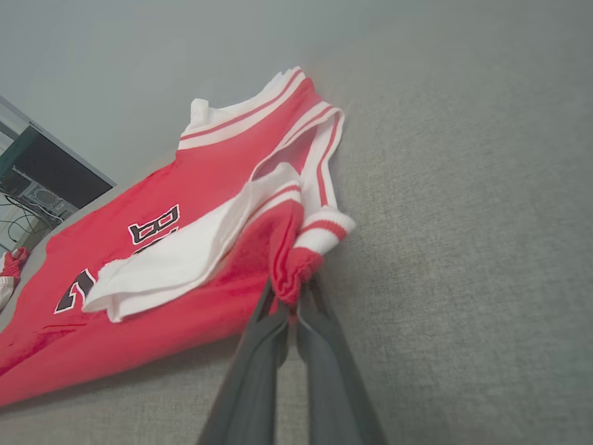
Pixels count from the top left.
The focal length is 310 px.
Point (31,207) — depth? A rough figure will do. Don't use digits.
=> one hundred twelve centimetres
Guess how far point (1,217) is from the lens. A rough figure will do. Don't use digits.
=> one hundred forty-two centimetres
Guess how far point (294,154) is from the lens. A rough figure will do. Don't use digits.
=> twenty-one centimetres
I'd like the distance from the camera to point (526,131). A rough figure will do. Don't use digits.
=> fourteen centimetres
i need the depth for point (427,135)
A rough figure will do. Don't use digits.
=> seventeen centimetres
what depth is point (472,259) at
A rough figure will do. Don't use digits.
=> twelve centimetres
